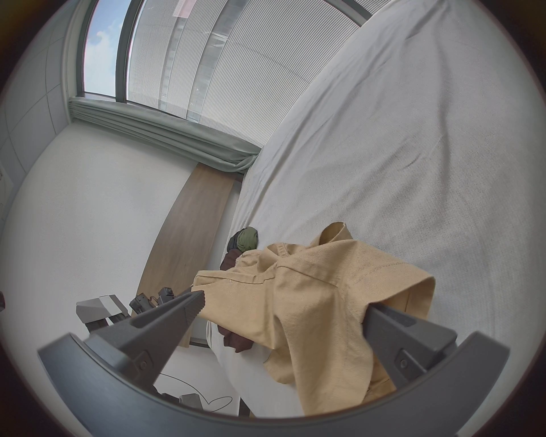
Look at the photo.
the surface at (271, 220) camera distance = 0.469 meters
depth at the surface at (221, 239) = 1.117 meters
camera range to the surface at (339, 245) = 0.123 meters
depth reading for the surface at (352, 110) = 0.270 meters
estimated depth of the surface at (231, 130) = 1.192 meters
